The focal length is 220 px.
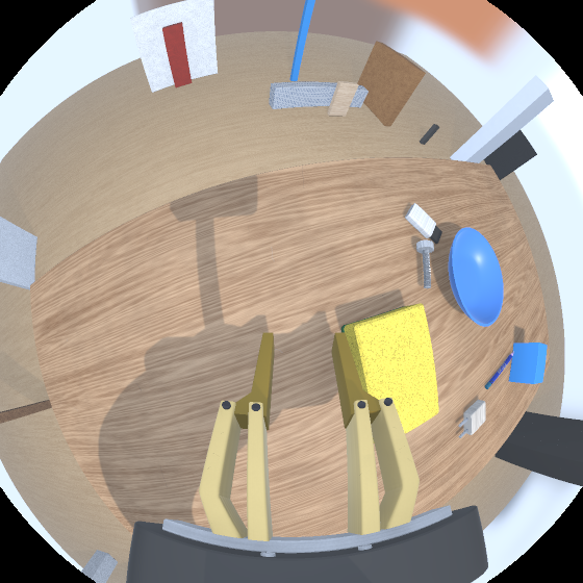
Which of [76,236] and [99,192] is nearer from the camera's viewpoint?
[76,236]

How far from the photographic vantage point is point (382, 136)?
1370 millimetres

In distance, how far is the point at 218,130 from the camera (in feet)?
3.835

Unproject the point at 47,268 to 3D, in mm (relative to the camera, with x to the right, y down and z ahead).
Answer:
(-1737, -167, 836)

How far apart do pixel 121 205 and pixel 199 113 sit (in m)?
0.925

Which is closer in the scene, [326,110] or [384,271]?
[384,271]

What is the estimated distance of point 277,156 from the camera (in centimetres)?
118.0

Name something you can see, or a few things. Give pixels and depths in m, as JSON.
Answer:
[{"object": "box", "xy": [523, 362], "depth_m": 0.182}, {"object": "pen", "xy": [499, 371], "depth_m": 0.192}, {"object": "plug", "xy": [423, 223], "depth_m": 0.199}, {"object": "bolt", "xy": [426, 249], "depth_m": 0.190}, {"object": "bowl", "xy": [476, 277], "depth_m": 0.208}, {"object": "sponge", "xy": [397, 361], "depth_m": 0.148}]

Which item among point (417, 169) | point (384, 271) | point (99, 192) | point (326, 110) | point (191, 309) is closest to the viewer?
point (191, 309)

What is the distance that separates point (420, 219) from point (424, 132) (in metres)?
2.360

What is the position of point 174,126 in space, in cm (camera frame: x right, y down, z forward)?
(-87.8, -123.7, 113.8)

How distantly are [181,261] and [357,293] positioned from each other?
154 millimetres

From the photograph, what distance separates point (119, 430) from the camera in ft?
0.430

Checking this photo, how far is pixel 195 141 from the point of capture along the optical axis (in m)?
1.132

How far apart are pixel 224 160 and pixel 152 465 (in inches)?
55.80

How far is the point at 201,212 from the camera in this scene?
0.582 ft

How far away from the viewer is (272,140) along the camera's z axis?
47.35 inches

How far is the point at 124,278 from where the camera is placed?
157 mm
